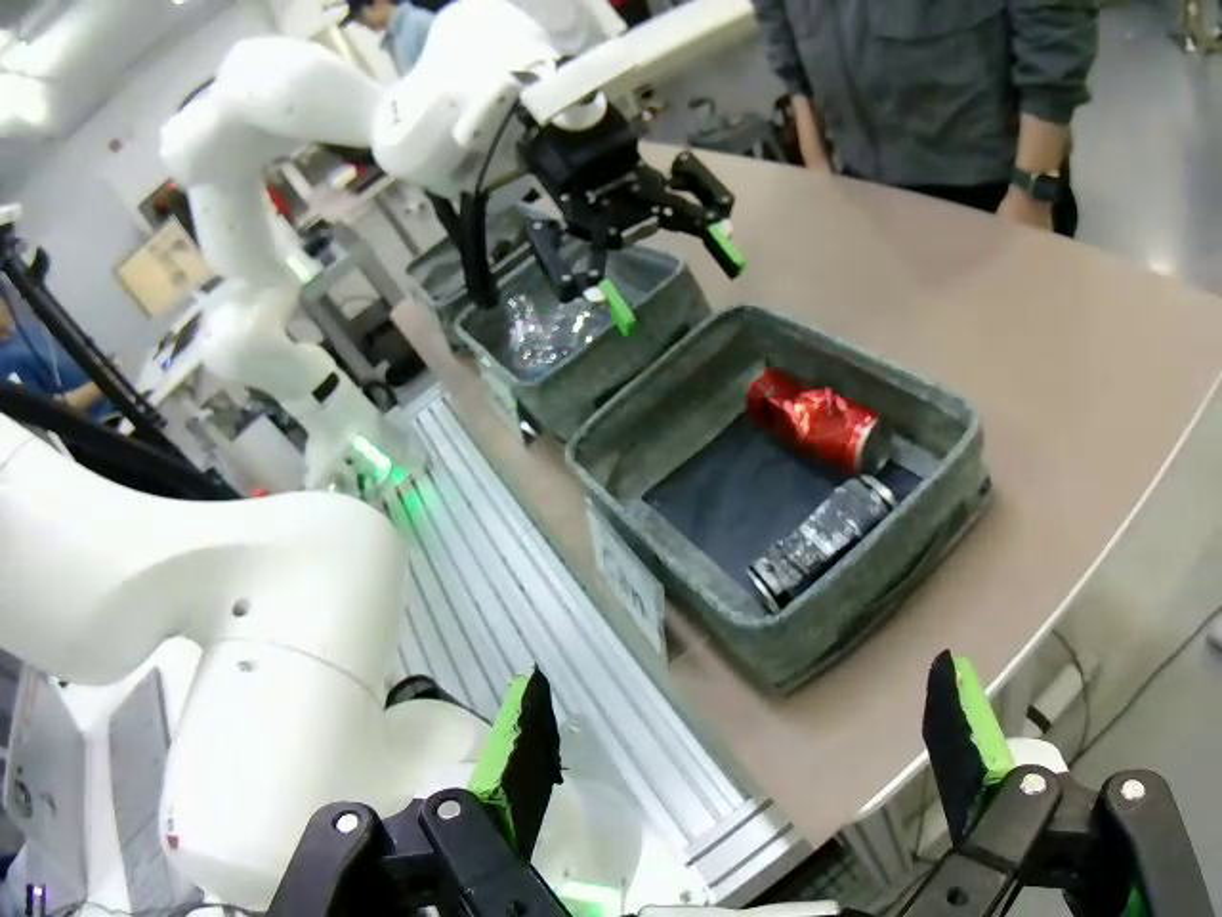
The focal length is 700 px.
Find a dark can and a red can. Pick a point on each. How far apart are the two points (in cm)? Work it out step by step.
Dark can: pixel (860, 505), depth ≈ 46.0 cm
Red can: pixel (837, 430), depth ≈ 51.8 cm
Difference in the image plane ≈ 5.6 cm
Depth difference = 51.8 − 46.0 = 5.8 cm
Straight-line distance = √(difference in the image plane² + depth difference²) = √(5.6² + 5.8²) = 8.1 cm
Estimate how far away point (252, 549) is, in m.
0.340
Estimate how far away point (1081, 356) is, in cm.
48.5
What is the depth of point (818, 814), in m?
0.376
